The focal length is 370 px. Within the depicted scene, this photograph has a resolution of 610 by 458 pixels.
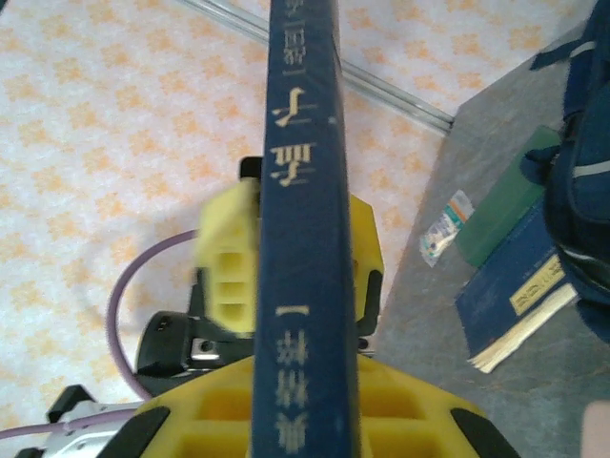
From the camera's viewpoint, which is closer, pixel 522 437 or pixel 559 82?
pixel 522 437

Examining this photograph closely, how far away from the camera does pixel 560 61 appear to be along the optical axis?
21.03 inches

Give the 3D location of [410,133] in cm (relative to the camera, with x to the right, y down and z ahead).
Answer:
(23.8, -21.7, 87.3)

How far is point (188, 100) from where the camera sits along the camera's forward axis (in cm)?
77.7

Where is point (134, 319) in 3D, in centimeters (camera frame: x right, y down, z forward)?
(-33.4, 17.9, 71.0)

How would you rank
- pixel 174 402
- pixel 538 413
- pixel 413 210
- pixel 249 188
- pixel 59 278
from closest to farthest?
pixel 174 402, pixel 249 188, pixel 538 413, pixel 59 278, pixel 413 210

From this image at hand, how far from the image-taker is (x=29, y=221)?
702mm

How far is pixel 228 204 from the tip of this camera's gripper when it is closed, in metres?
0.07

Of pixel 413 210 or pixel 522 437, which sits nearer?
pixel 522 437

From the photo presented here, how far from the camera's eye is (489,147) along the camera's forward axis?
62.7 cm

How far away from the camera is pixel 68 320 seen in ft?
2.29

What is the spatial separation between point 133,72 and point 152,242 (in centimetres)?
35.5

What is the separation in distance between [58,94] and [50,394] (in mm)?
572

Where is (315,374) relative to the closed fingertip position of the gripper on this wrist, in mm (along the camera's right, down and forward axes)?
(1, -16, -45)

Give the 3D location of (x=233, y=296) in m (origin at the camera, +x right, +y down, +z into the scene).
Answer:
(-0.030, 0.028, 0.147)

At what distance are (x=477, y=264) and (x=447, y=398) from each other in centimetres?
49.2

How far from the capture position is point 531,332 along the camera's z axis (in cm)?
39.2

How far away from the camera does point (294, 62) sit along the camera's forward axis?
68 millimetres

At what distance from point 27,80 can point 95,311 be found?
0.47 meters

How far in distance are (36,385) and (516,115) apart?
0.96 metres

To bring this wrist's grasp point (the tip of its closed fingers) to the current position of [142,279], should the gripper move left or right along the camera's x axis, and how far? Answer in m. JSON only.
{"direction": "left", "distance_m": 0.323}

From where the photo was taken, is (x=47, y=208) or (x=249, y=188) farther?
(x=47, y=208)

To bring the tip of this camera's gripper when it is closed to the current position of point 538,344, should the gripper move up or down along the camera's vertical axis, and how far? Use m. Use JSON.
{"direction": "down", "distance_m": 0.087}

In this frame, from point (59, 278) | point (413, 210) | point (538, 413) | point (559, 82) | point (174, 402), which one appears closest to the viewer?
point (174, 402)

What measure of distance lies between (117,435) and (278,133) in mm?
54

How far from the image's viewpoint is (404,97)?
85.1 cm

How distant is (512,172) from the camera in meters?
0.50
